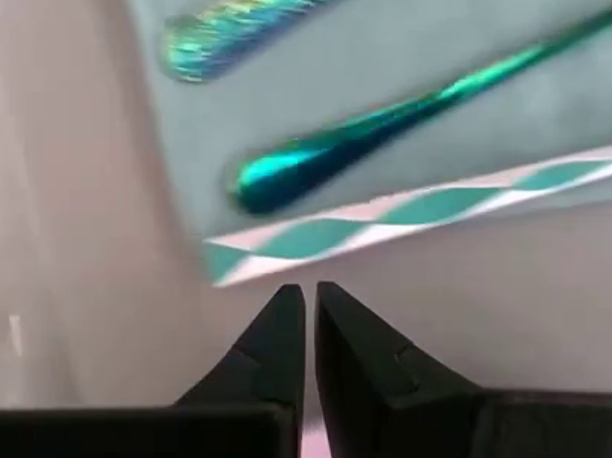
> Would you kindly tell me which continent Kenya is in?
Africa
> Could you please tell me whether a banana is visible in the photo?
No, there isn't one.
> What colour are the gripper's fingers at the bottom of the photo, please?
The gripper's fingers are black.
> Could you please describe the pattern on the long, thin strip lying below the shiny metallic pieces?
It has a twisting, diagonal stripe pattern.
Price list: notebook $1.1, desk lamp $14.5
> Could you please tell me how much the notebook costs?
The notebook costs $1.1.
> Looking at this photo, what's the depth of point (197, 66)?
143 mm.
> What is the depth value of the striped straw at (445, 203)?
Close to 135 mm.
